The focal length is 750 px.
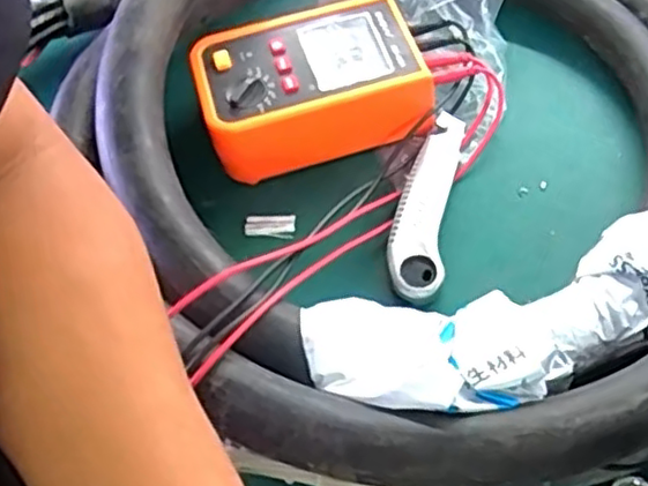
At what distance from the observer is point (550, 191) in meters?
0.528

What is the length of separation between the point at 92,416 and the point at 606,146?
1.330 ft

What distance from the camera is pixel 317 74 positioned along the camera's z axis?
534mm

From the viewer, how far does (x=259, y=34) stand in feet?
1.827

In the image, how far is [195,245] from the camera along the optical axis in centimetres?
44.5

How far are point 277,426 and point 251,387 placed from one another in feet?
0.092

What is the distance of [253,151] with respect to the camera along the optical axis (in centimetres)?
53.0

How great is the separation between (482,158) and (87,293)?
1.110ft

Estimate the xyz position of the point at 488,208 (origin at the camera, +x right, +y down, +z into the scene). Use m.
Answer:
(0.119, -0.025, 0.534)

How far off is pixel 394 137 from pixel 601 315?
21.4 centimetres

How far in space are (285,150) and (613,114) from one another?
0.824ft

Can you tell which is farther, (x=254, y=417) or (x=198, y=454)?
(x=254, y=417)

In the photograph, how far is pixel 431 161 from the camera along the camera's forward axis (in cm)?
53.6

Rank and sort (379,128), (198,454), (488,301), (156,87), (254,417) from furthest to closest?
(379,128) → (156,87) → (488,301) → (254,417) → (198,454)

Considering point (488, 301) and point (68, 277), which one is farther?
point (488, 301)

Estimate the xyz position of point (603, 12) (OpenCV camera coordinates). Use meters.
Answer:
(0.224, -0.186, 0.572)

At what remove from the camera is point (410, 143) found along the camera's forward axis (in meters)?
0.559

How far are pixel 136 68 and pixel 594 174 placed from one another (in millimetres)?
322

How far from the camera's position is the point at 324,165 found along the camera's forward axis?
0.554m

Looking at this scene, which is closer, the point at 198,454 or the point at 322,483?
the point at 198,454

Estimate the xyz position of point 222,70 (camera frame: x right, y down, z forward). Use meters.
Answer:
(-0.072, -0.124, 0.548)

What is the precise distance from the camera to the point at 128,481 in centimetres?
28.2

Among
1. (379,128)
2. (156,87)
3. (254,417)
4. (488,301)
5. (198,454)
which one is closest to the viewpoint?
(198,454)
